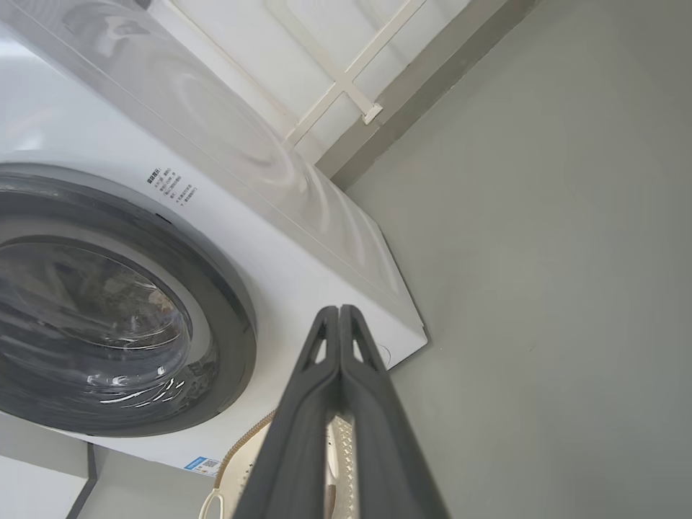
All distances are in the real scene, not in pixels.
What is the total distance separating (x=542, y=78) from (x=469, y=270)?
1.625ft

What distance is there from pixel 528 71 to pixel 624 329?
0.691 metres

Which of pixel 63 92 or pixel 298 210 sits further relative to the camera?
pixel 298 210

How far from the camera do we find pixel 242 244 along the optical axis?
0.417 m

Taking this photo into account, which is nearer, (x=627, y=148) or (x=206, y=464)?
(x=627, y=148)

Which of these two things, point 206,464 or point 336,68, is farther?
point 336,68

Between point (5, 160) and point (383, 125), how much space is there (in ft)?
3.173

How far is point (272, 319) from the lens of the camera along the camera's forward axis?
49.7cm

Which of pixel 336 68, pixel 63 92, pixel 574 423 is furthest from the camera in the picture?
pixel 336 68

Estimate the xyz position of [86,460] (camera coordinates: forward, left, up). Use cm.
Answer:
(140.5, 109.6, -85.0)

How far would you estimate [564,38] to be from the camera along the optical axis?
0.812m

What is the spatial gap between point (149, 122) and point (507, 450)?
54.3cm

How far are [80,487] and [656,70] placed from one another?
2.126 meters

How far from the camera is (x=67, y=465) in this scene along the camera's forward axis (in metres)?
1.327

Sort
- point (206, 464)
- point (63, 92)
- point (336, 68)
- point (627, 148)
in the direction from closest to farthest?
point (63, 92) < point (627, 148) < point (206, 464) < point (336, 68)

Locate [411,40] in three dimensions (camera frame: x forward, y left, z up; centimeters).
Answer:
(111.5, -20.5, 69.3)

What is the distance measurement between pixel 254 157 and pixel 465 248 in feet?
1.349

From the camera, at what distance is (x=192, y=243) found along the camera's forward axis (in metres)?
0.381

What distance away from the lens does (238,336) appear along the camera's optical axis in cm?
45.2

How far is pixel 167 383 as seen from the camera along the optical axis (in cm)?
52.6

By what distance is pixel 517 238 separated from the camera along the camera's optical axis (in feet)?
1.952

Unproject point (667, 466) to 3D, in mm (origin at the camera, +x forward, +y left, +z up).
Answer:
(325, -295, -189)

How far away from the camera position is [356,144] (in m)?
1.140
